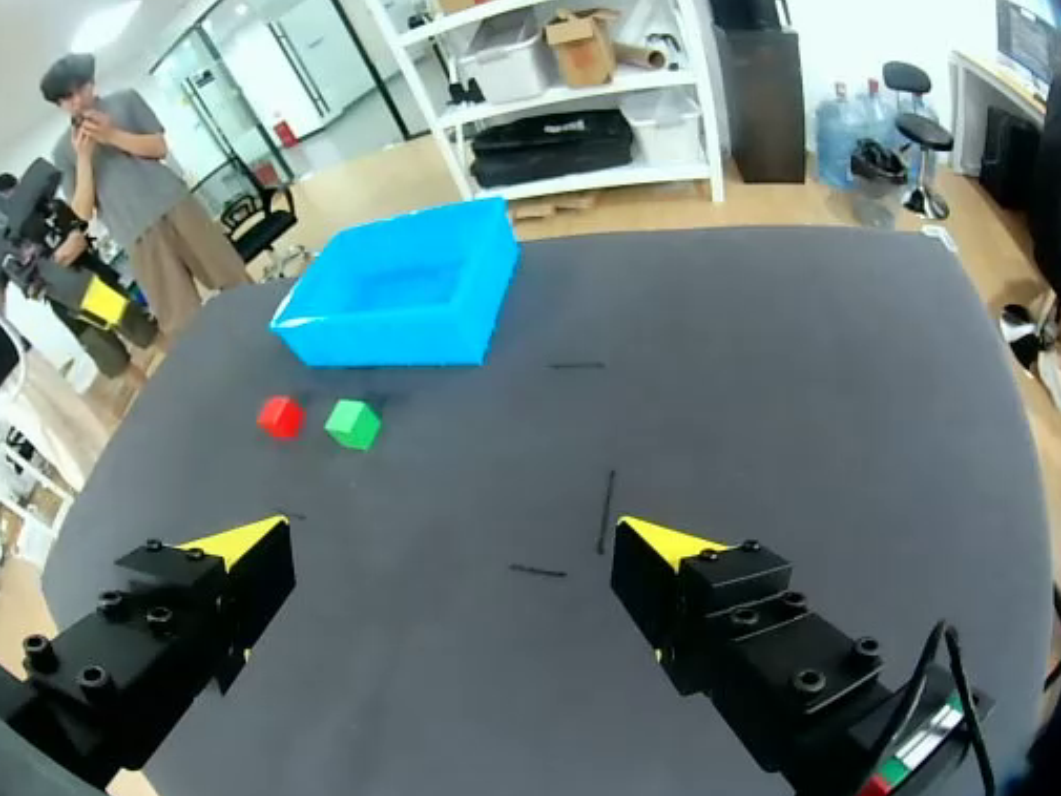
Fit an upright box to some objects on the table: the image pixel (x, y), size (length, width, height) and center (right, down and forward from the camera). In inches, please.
- green cube: [356, 425]; [1.4, 1.3, 1.1]; [-5.8, 1.1, 14.1] in

